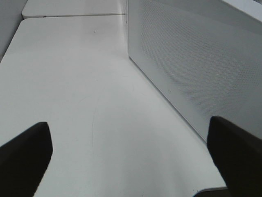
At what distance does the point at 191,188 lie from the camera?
34.0 cm

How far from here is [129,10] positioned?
45.1cm

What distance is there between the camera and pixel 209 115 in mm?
349

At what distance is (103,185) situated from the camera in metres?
0.341

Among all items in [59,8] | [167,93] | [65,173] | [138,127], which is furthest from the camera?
[59,8]

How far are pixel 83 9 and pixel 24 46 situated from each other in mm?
249

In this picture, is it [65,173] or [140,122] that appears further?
[140,122]

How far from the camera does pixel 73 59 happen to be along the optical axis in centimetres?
54.8

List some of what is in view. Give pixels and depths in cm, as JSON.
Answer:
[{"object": "perforated white panel", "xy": [197, 61], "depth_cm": 32.6}]

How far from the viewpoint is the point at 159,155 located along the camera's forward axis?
37.5cm

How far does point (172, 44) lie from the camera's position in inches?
14.34

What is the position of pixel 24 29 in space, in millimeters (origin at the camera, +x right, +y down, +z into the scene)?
(-330, -188, 638)

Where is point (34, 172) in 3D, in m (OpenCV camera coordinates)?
(-0.048, 0.041, 0.102)

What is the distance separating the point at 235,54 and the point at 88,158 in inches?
11.52

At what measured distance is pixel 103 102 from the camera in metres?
0.454

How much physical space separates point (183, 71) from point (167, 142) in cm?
13.8

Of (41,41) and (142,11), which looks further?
(41,41)

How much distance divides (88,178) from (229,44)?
0.991 ft
